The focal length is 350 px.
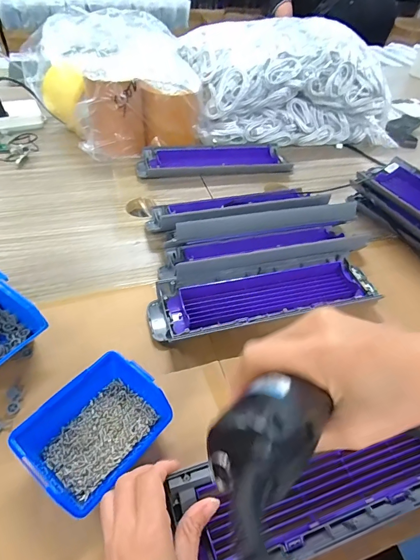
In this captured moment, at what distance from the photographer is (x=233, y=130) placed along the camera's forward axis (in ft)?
2.33

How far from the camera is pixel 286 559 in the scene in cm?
25.7

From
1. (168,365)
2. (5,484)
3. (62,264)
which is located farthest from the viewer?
(62,264)

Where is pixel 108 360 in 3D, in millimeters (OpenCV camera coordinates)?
(-96, 76, 329)

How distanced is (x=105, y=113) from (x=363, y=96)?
0.55 m

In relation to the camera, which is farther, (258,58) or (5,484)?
(258,58)

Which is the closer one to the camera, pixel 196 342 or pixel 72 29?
pixel 196 342

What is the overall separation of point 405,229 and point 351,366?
1.454ft

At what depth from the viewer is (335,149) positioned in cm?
80.3

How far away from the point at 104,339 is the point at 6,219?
0.29 meters

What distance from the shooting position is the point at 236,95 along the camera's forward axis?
0.67 meters

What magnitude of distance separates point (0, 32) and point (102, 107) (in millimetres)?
2257

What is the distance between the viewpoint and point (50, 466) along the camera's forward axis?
290mm

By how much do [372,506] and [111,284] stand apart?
1.186 feet

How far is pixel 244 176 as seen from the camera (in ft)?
2.17

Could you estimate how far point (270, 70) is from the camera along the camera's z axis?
0.67 m

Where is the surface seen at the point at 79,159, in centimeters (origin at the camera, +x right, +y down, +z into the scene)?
(-24.6, -22.8, 66.1)

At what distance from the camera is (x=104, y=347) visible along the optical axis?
386mm

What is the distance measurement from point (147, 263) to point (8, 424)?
0.812ft

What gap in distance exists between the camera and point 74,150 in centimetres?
67.9

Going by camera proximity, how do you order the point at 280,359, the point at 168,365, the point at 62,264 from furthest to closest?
the point at 62,264 > the point at 168,365 > the point at 280,359

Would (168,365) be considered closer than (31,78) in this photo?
Yes

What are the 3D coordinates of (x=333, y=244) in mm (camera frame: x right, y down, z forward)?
(169, -49, 479)
